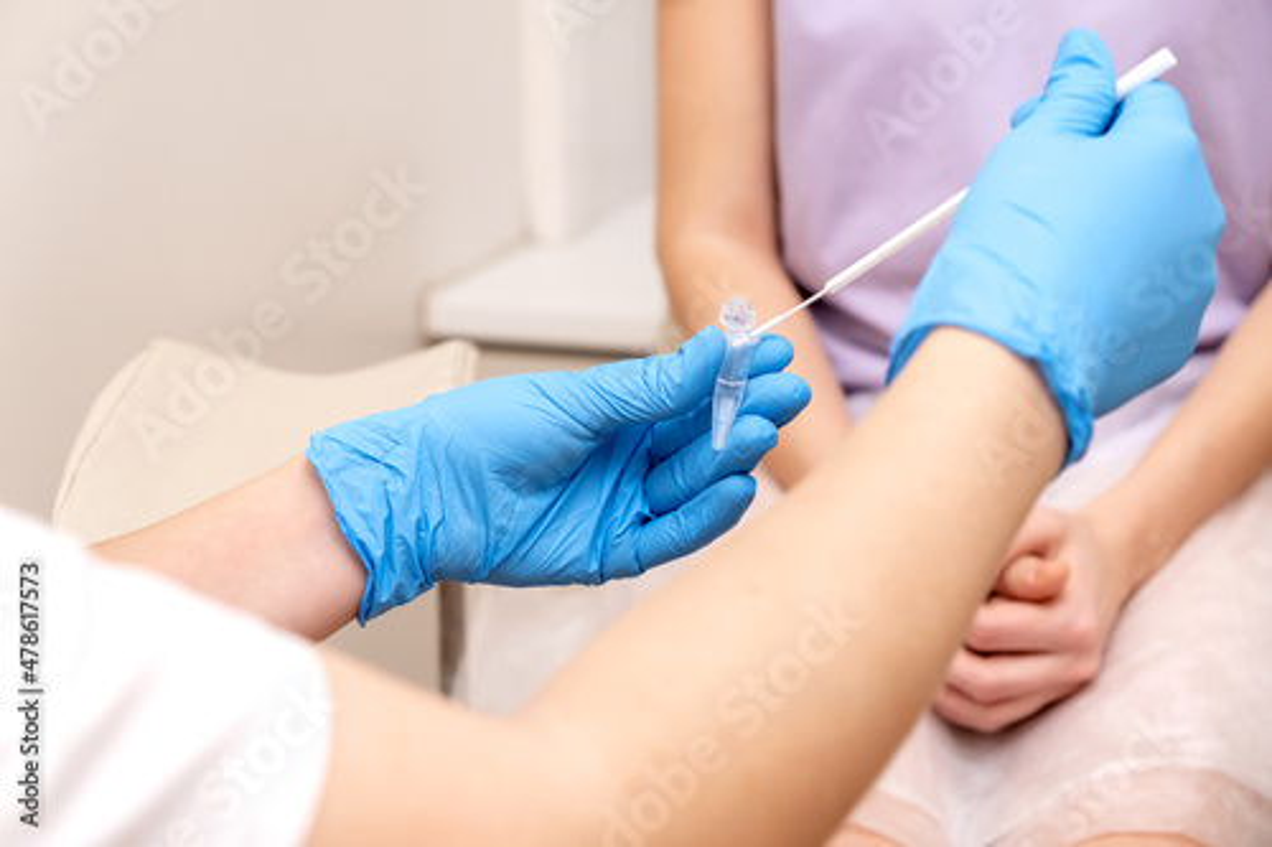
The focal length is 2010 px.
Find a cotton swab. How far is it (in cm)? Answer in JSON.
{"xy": [955, 202], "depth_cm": 66.5}
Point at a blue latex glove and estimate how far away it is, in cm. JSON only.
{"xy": [553, 471], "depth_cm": 71.9}
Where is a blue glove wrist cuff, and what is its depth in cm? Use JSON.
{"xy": [372, 517], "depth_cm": 68.8}
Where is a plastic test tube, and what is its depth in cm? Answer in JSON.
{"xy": [733, 367], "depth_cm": 67.9}
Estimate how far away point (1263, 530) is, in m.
0.800
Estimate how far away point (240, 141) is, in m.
0.946
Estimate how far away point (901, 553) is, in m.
0.546
